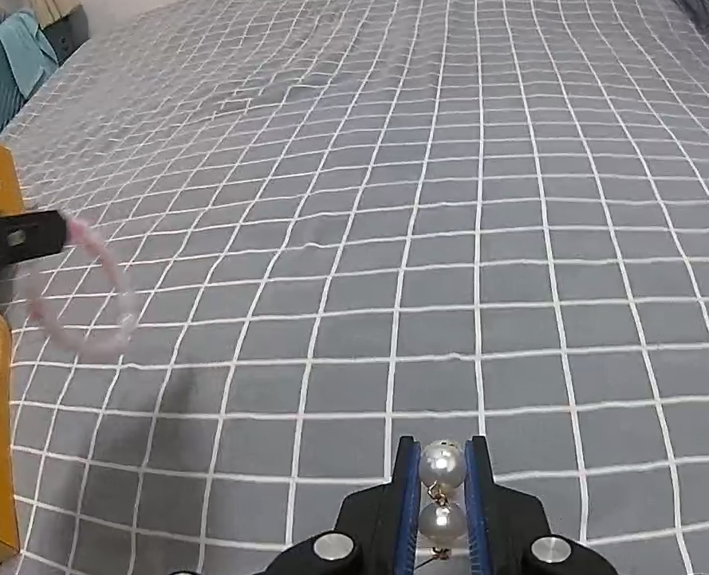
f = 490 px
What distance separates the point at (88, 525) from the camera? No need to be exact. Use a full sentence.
The z-distance from the camera to the point at (88, 525) is 0.25 m.
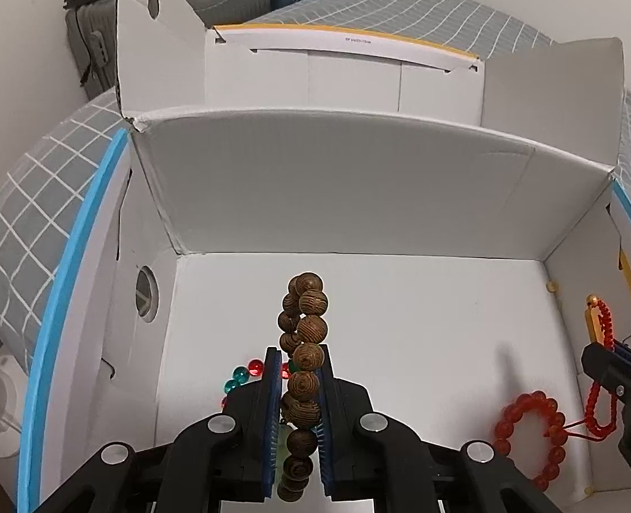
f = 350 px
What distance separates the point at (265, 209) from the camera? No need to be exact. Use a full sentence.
The z-distance from the camera to the point at (265, 209) is 0.22 m.
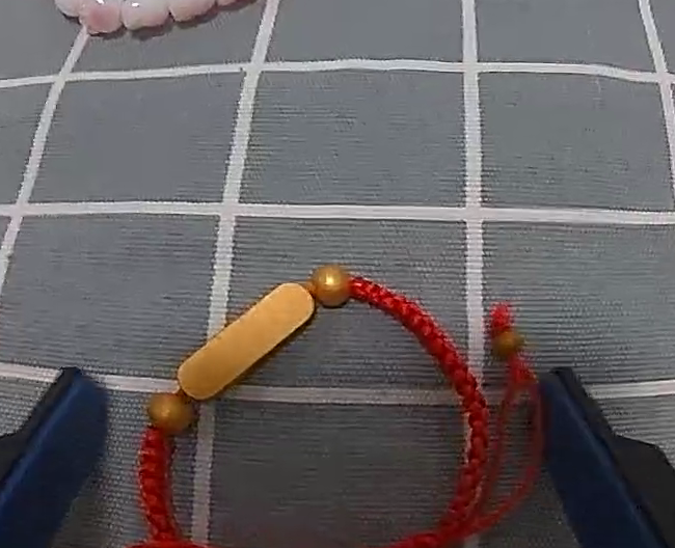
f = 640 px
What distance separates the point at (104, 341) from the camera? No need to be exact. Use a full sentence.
The z-distance from the camera to the point at (104, 341) is 0.12 m.
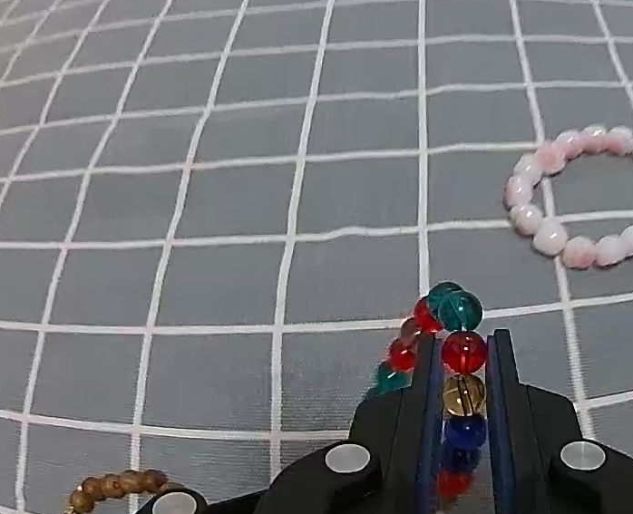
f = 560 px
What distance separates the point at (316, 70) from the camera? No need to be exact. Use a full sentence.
The z-distance from the camera to the point at (316, 70) is 0.26 m.
